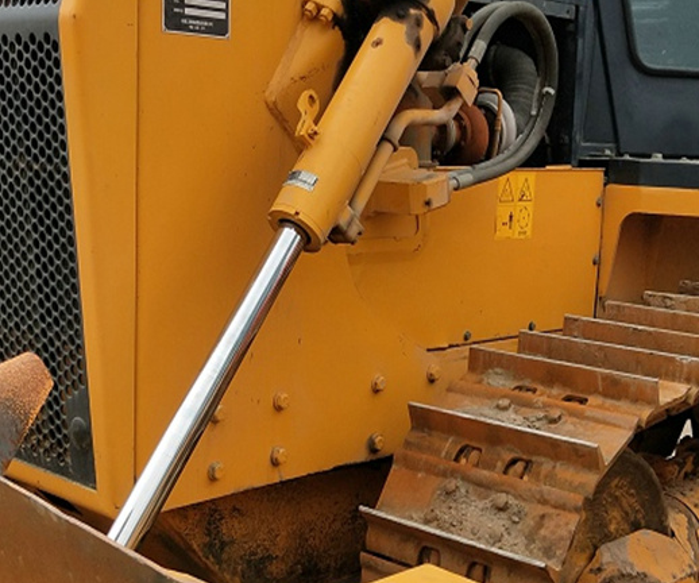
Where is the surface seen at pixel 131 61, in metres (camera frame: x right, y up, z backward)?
(-0.38, 0.40, -2.25)

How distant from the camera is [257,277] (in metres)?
2.20

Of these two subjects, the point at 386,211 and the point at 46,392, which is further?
the point at 386,211

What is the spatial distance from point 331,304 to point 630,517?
85 cm

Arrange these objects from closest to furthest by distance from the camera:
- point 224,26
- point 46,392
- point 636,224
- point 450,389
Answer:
point 46,392 < point 224,26 < point 450,389 < point 636,224

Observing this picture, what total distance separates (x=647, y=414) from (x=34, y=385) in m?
1.23

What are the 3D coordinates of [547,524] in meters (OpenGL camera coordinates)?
(0.37, -0.44, -2.43)

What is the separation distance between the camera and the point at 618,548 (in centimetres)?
268

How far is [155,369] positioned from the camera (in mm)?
2353

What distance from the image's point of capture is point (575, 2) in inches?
125

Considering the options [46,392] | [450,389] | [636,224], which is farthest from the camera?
[636,224]

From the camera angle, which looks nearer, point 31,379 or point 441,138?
point 31,379

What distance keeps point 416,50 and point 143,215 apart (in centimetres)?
60

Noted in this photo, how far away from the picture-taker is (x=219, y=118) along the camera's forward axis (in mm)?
2400

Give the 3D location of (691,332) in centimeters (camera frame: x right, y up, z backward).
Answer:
(81, -10, -305)

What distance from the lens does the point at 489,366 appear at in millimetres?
2952

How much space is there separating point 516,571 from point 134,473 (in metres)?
0.73

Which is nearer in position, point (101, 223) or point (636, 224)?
point (101, 223)

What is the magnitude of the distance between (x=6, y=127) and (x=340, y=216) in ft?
2.12

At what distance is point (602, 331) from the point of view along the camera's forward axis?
3037 millimetres

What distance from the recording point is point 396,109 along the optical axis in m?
2.48

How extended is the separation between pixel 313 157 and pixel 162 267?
34cm

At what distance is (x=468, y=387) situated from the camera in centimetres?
285
